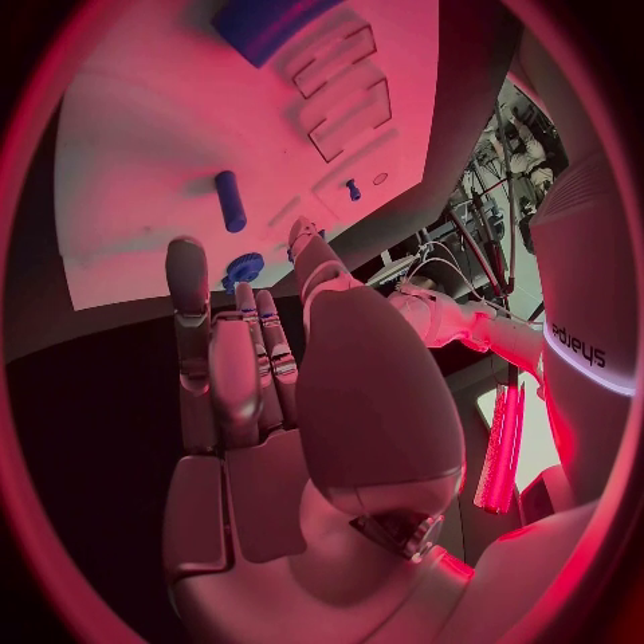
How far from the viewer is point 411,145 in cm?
17.1

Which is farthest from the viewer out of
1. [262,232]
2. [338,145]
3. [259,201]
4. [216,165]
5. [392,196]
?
[392,196]

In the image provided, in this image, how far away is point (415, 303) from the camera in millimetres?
319

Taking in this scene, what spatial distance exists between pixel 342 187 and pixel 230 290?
21.6cm

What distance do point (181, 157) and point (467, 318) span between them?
1.842 ft

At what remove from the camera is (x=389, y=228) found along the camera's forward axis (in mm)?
456

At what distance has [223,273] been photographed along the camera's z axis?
0.852 ft

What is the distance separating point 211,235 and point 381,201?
0.278 m

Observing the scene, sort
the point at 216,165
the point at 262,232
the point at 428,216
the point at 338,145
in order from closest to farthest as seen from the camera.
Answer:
the point at 216,165
the point at 338,145
the point at 262,232
the point at 428,216

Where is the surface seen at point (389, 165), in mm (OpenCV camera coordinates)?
(98, -165, 196)

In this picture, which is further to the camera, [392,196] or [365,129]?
[392,196]

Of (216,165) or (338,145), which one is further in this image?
(338,145)

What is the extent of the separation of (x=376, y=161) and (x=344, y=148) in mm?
74

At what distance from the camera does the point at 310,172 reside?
0.166 metres

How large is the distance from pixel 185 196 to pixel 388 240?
1.926 ft

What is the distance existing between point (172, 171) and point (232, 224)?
0.055 meters

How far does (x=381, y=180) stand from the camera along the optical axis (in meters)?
0.219

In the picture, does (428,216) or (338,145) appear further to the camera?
(428,216)

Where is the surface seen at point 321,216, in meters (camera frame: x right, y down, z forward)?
(0.007, -0.122, 0.250)

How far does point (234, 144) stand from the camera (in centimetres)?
10.0

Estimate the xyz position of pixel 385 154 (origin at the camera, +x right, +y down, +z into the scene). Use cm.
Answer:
(8.4, -16.0, 17.4)

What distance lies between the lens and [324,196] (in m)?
0.207

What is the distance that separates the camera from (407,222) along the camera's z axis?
0.461 metres
